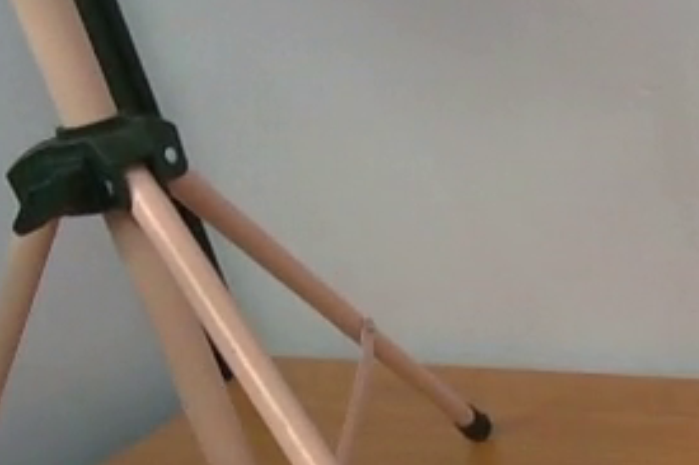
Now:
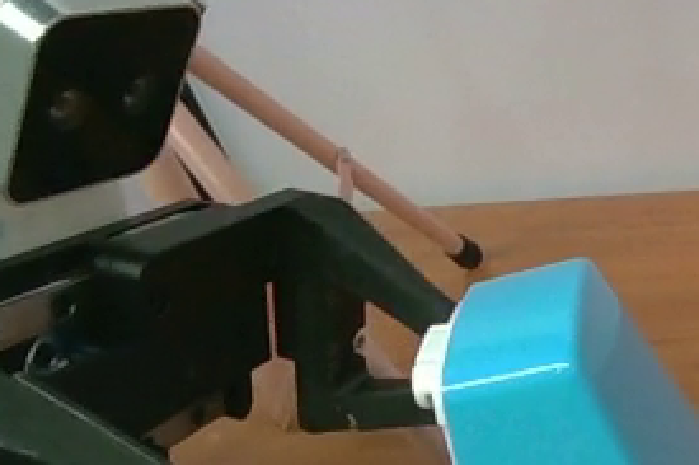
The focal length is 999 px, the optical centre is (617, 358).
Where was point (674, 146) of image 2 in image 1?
[698, 334]
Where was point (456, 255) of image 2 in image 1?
[465, 427]
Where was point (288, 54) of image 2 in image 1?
[307, 198]
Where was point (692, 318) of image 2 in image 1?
out of view
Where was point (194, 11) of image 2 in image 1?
moved
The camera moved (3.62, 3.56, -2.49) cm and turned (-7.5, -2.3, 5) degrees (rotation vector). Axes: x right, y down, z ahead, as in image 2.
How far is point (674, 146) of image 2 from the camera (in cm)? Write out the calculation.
In image 1: (698, 334)
Lens distortion: small
Corrected for the turn = (698, 334) rotated by (7.5, 2.3, -5) degrees = (732, 193)
Shift in x = 732 - 674 = 58 px
Pixels from centre = 732 - 617 = 115 px
Depth = (focal length × move right - pixels from centre × move ahead) / shift = (999 × 3.62 - 115 × (-2.49)) / 58 = (3616.38 - (-286.35)) / 58 = 3902.73 / 58 = 67.3 cm
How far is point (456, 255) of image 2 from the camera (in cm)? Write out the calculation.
In image 1: (465, 427)
Lens distortion: small
Corrected for the turn = (465, 427) rotated by (7.5, 2.3, -5) degrees = (507, 307)
Shift in y = 307 - 255 = 52 px
Pixels from centre = 307 - 358 = -51 px
Depth = (focal length × move down - pixels from centre × move ahead) / shift = (999 × 3.56 - (-51) × (-2.49)) / 52 = (3556.44 - 126.99) / 52 = 3429.45 / 52 = 66.0 cm
